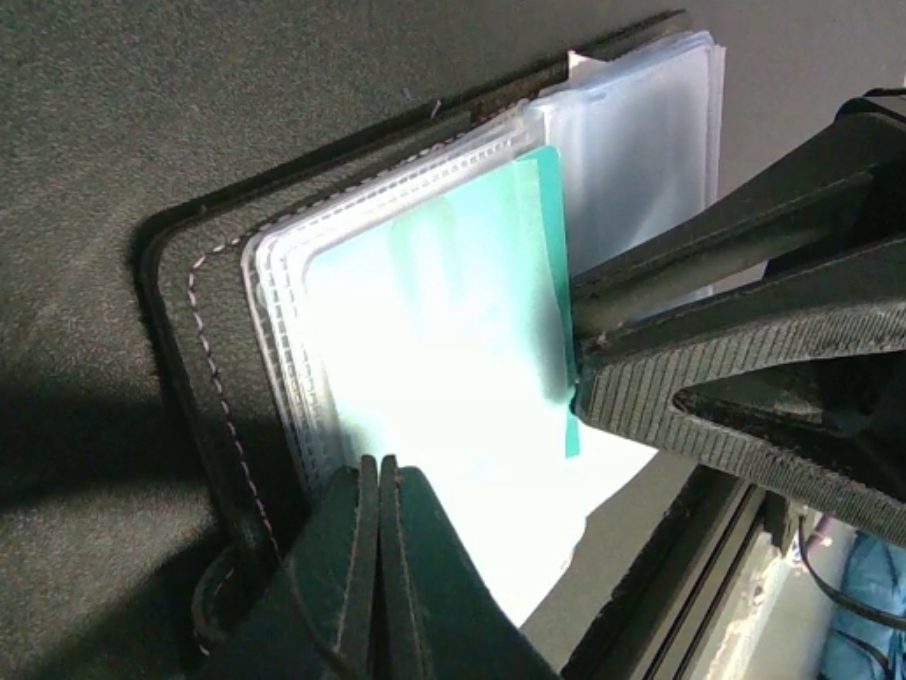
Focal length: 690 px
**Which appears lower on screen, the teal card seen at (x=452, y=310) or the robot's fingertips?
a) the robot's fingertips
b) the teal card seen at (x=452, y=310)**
a

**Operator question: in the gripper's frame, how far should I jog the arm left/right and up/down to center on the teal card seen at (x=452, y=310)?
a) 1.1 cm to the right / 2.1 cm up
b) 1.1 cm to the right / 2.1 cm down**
a

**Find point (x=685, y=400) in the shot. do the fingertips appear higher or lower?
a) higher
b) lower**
b

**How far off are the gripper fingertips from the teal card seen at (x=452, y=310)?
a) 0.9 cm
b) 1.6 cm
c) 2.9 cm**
c

